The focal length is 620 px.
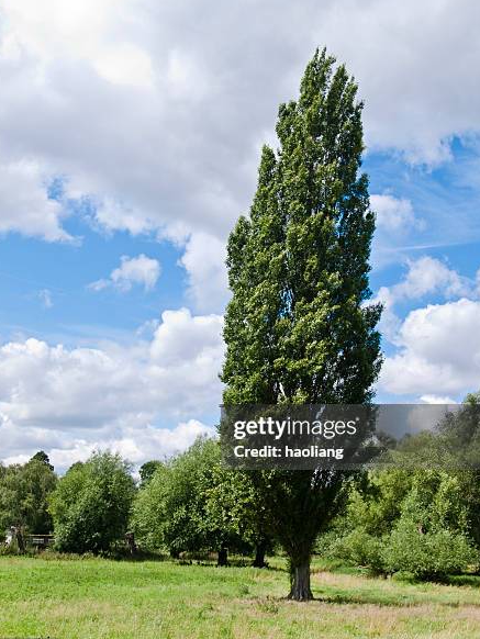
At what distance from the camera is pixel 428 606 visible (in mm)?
23430

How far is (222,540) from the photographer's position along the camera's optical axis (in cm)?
4524

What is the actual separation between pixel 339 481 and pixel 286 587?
891 cm

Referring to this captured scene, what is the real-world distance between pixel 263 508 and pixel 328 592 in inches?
317

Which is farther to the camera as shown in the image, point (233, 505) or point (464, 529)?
point (464, 529)

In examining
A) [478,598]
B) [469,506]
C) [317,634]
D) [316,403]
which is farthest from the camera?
[469,506]

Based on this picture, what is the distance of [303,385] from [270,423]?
1.99m

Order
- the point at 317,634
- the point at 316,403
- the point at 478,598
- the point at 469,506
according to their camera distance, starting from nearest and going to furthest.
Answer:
the point at 317,634
the point at 316,403
the point at 478,598
the point at 469,506

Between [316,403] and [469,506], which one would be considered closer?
[316,403]

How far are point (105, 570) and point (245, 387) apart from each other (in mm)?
15095

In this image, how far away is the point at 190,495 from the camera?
4654 cm

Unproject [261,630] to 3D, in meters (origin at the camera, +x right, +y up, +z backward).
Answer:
(0.56, -7.98, -15.74)

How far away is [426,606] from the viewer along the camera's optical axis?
23.4 m

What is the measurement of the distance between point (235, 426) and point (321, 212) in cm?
950

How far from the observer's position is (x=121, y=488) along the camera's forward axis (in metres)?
50.5

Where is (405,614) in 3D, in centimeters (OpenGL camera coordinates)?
(555, -986, -2050)

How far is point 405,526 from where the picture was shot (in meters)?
39.8

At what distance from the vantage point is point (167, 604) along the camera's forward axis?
19.9 meters

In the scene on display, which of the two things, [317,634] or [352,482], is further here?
[352,482]

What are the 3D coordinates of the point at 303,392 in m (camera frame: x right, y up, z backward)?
(2.49, -2.85, -24.04)

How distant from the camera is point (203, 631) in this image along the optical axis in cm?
1510

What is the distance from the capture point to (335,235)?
26473mm

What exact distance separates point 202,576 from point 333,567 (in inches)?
733
